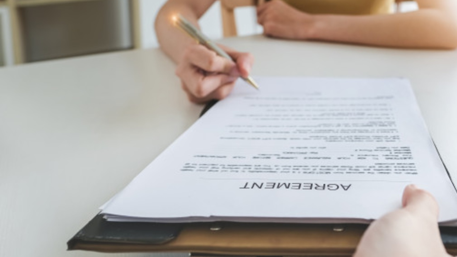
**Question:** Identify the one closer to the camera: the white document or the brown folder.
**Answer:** the brown folder

